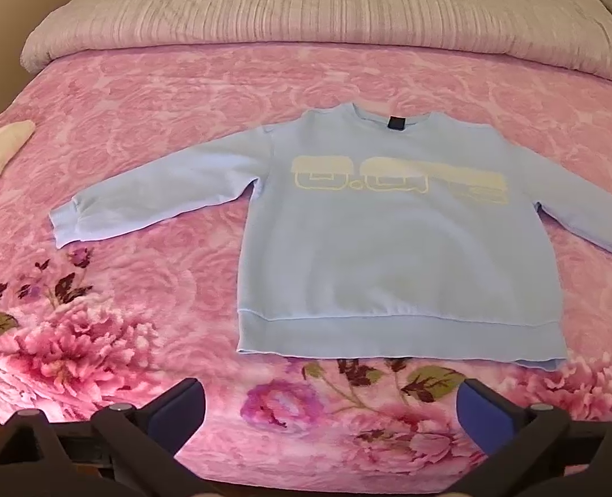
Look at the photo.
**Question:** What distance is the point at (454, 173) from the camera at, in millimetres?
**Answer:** 698 millimetres.

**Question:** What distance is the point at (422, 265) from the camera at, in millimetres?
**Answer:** 564 millimetres.

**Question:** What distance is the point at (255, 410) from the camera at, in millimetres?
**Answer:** 458 millimetres.

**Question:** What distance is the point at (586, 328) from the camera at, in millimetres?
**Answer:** 493 millimetres.

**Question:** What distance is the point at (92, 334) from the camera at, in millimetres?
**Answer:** 509 millimetres.

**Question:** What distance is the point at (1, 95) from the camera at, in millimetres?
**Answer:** 1528 millimetres.

